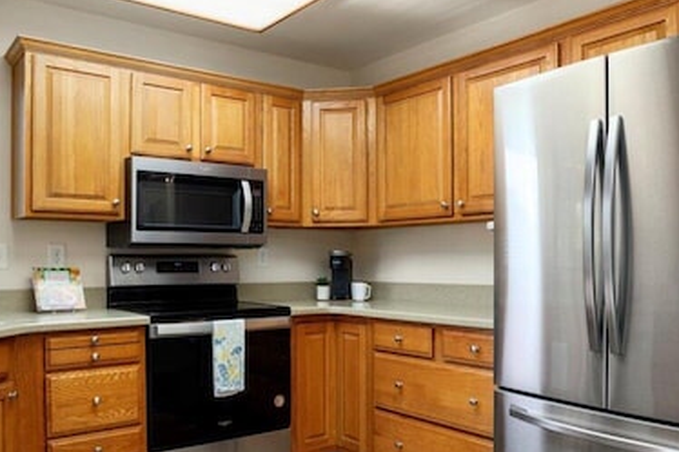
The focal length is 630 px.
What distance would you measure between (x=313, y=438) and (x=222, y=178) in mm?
1472

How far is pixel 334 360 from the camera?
3388 millimetres

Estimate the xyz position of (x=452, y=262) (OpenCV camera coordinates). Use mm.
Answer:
(645, 213, 3591)

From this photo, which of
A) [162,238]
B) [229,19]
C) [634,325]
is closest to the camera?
[634,325]

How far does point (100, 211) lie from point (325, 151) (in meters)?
1.34

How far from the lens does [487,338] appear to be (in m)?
2.60

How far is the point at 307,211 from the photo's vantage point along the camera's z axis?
3.70m

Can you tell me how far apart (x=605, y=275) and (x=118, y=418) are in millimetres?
2060

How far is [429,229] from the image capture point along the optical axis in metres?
3.74

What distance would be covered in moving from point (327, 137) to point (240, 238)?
833 mm

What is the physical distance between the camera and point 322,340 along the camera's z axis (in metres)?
3.37

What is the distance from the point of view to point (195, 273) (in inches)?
138

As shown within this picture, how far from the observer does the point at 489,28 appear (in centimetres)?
354

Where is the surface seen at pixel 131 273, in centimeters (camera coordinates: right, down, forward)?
(-112, 26, 331)

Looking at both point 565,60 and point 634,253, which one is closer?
point 634,253

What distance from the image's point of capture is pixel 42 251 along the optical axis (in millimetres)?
3124

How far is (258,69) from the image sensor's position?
157 inches

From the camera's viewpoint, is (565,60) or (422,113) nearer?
(565,60)

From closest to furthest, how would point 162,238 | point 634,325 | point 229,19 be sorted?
point 634,325
point 229,19
point 162,238

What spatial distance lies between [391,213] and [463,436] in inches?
52.7

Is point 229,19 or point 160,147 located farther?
point 160,147

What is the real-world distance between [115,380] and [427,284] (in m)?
1.87

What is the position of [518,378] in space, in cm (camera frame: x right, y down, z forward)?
(63, 54, 221)
